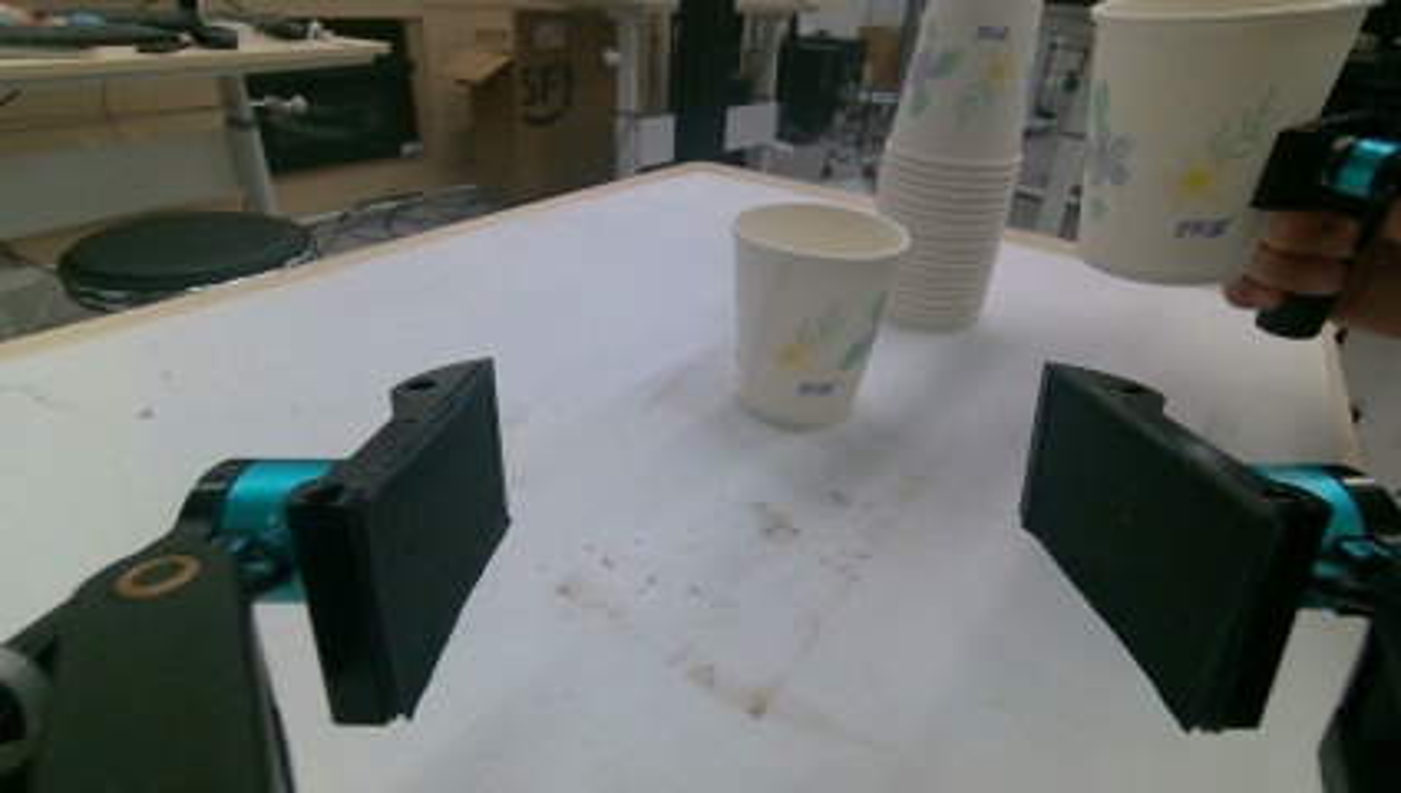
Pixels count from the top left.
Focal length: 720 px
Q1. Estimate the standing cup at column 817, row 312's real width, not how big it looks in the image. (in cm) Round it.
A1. approximately 6 centimetres

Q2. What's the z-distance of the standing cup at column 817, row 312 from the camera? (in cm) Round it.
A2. approximately 28 centimetres

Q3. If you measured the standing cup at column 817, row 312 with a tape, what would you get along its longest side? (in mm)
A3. approximately 100 millimetres

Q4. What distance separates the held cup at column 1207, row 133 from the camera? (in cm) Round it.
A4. approximately 20 centimetres

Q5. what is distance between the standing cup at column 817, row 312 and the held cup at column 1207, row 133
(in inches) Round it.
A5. approximately 5 inches

